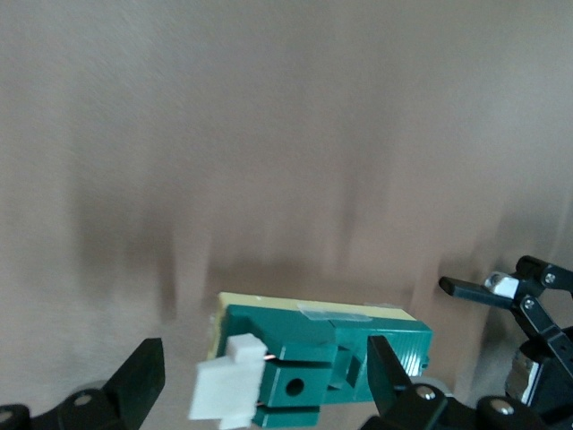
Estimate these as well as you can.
How far is the lever at column 228, row 389 from me, looking through this camera?
13.8 centimetres

Depth check: which is nearer the camera, pixel column 376, row 146 or pixel column 196, row 72?
pixel column 196, row 72

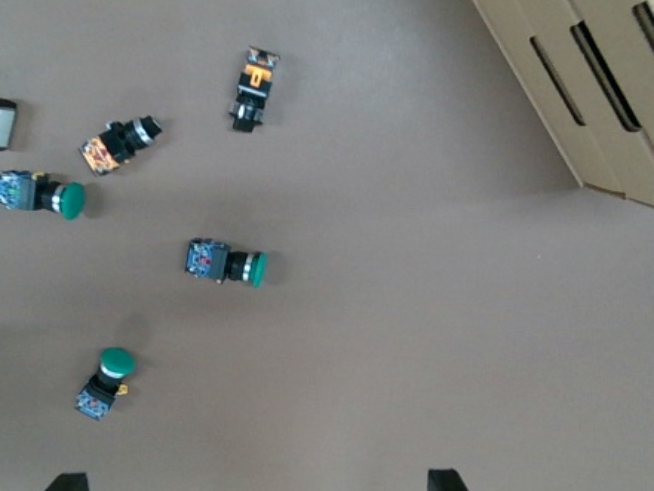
How far is pixel column 378, row 55 from me, looking through this camera?
56.6 centimetres

